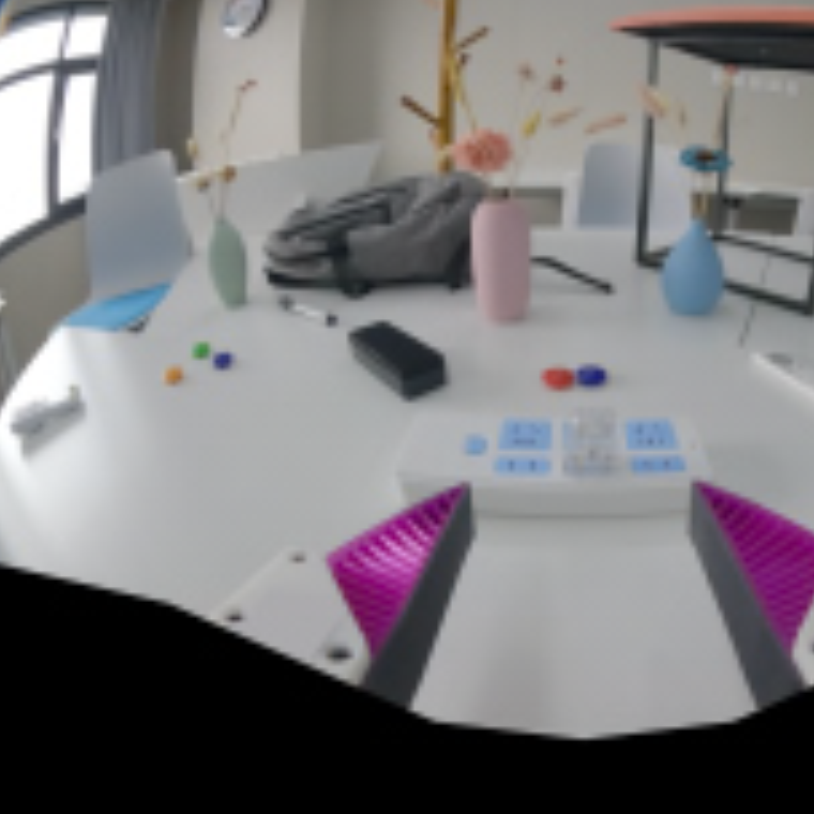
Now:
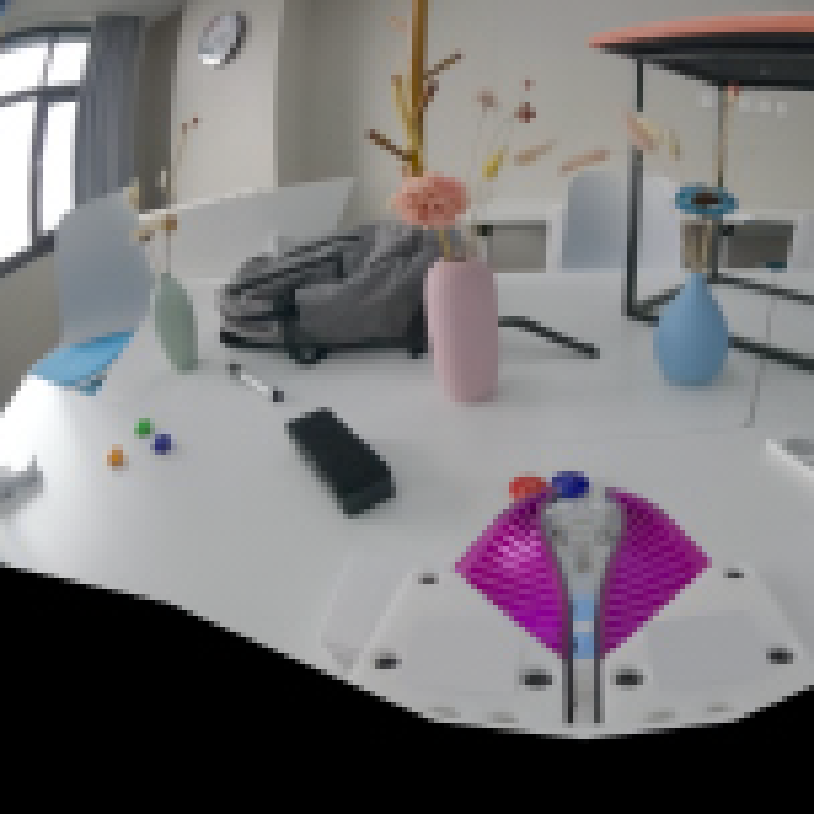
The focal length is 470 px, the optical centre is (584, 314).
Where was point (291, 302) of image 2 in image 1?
[344, 242]
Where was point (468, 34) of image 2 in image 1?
[489, 8]
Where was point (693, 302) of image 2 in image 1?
[694, 248]
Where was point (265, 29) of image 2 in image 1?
[288, 1]
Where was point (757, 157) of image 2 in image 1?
[767, 134]
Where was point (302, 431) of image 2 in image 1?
[365, 336]
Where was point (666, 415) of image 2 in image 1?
[670, 335]
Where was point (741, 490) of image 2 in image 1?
[730, 387]
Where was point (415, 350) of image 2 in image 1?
[453, 285]
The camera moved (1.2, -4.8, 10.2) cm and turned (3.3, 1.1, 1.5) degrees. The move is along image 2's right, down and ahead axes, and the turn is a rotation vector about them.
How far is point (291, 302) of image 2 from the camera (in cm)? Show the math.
Match in image 1: (344, 242)
Lens distortion: too large to triangulate
Depth by eye ≈ 56.5 cm
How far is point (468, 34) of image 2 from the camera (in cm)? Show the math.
Match in image 1: (489, 8)
Lens distortion: too large to triangulate
Depth by eye ≈ 238.7 cm
